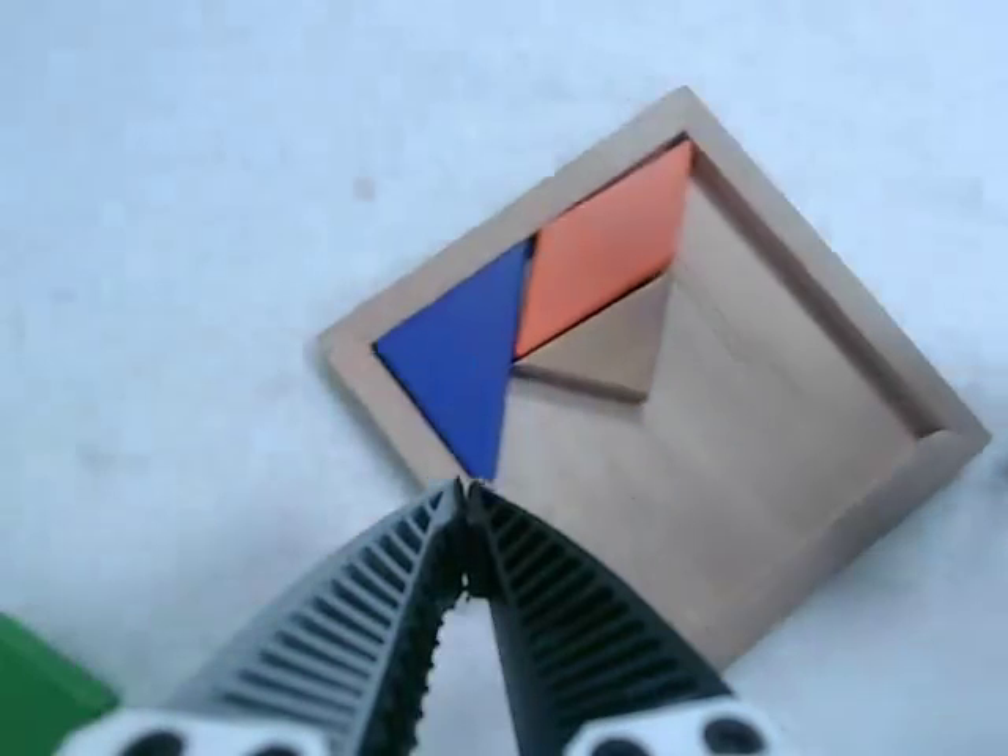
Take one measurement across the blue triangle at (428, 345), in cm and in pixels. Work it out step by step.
Actual size ≈ 3.3 cm
Edge pixels: (380, 337), (512, 359)
Size in the image = √((512 - 380)² + (359 - 337)²) = 134 px
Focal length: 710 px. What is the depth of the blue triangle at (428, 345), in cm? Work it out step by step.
Distance = focal length × actual size / size in the image = 710 × 3.3 / 134 = 17.5 cm
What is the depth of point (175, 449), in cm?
17.7
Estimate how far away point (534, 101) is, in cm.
19.3
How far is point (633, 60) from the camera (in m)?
0.195
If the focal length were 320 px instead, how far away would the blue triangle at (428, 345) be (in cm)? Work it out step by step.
Distance = focal length × actual size / size in the image = 320 × 3.3 / 134 = 7.9 cm
